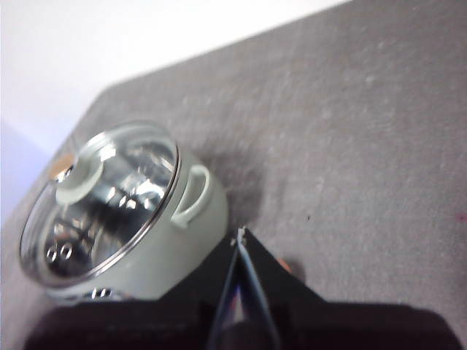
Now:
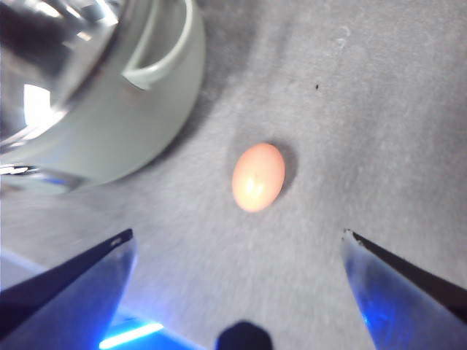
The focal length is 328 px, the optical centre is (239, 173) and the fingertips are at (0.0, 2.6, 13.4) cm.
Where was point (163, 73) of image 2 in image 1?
[194, 212]
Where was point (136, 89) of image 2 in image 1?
[178, 228]
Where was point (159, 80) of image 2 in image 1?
[193, 218]
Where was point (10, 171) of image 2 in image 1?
[93, 293]
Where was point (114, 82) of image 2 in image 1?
[165, 224]
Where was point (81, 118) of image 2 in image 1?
[144, 249]
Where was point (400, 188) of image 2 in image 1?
[387, 277]
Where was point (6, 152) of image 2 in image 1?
[91, 279]
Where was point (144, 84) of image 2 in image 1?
[182, 223]
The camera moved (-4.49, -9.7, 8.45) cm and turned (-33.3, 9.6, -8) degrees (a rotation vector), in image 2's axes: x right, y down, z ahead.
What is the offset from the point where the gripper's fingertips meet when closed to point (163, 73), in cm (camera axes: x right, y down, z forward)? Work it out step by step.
In image 1: (194, 212)
Lens distortion: small
Without the rotation = (194, 212) rotated by (33.3, -9.6, 8) degrees = (135, -6)
Shift in y = -6 − 73 = -79 px
Pixels from centre = -6 − 173 = -179 px
Depth = (focal length × move down − pixels from centre × move ahead) / shift = (328 × (-9.7) − (-179) × 8.45) / (-79) = (-3181.6 − (-1512.55)) / (-79) = -1669.05 / (-79) = 21.1 cm
Right of the camera = (x − centre x) × depth / focal length = (163 − 239) × 21.1 / 328 = -4.9 cm
Down from the camera = (y − centre y) × depth / focal length = (73 − 173) × 21.1 / 328 = -6.4 cm
Offset = (right, down, depth) − fingertips = (-4.9, -6.4, 21.1) − (0.0, 2.6, 13.4) = (-4.9, -9.0, 7.7) cm
Is that point where the fingertips would close? no
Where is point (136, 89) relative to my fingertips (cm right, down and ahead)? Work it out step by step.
In image 1: (178, 228)
Lens distortion: small
Without the rotation = (178, 228) rotated by (33.3, -9.6, 8) degrees = (116, 11)
Shift in y = 11 − 89 = -78 px
Pixels from centre = 11 − 173 = -162 px
Depth = (focal length × move down − pixels from centre × move ahead) / shift = (328 × (-9.7) − (-162) × 8.45) / (-78) = (-3181.6 − (-1368.9)) / (-78) = -1812.7 / (-78) = 23.2 cm
Right of the camera = (x − centre x) × depth / focal length = (136 − 239) × 23.2 / 328 = -7.3 cm
Down from the camera = (y − centre y) × depth / focal length = (89 − 173) × 23.2 / 328 = -5.9 cm
Offset = (right, down, depth) − fingertips = (-7.3, -5.9, 23.2) − (0.0, 2.6, 13.4) = (-7.3, -8.5, 9.8) cm
Is that point where the fingertips would close? no
